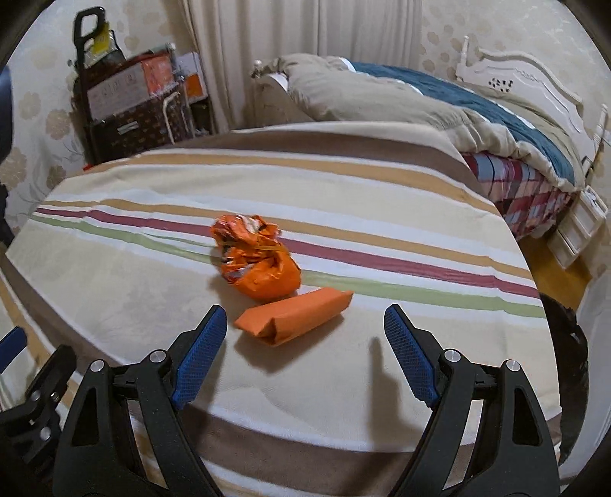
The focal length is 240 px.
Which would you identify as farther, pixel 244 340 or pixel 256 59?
pixel 256 59

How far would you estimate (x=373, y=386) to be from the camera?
103 mm

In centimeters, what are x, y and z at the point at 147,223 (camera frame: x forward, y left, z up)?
(18.3, 14.7, 2.2)

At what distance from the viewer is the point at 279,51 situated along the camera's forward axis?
4.198 feet

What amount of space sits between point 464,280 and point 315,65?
0.781 m

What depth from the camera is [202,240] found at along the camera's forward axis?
0.169 metres

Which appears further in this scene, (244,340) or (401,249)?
(401,249)

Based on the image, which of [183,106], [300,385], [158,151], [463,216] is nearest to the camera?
[300,385]

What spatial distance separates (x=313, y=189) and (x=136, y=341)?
7.37 inches

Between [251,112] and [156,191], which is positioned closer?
[156,191]

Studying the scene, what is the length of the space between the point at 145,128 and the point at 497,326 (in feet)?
3.725

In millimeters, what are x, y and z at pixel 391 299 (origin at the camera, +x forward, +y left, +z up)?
(138, -53, -33)

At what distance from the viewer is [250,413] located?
0.094 m

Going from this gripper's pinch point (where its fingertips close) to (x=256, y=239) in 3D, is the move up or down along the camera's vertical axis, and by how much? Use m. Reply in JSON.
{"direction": "up", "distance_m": 0.040}

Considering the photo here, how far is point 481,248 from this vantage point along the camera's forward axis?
0.164 m

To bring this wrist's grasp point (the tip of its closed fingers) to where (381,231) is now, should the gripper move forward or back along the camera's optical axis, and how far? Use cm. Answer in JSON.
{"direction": "forward", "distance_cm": 4.7}

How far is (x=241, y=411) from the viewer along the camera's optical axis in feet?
0.309

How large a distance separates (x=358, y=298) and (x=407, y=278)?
3.8 cm

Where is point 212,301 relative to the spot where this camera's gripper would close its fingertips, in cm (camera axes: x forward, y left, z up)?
(0.7, 6.0, 0.2)

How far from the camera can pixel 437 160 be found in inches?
8.69

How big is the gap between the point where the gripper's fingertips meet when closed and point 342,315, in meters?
0.020

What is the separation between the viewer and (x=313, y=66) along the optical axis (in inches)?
23.52

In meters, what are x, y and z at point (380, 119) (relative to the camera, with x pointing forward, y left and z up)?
(0.302, -0.111, 0.188)

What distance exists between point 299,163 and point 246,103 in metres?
1.702

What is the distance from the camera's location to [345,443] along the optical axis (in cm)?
8.3

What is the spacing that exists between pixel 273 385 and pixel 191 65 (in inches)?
66.93

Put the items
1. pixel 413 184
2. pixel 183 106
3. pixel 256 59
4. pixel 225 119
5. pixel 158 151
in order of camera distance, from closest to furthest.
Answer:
1. pixel 413 184
2. pixel 158 151
3. pixel 183 106
4. pixel 256 59
5. pixel 225 119
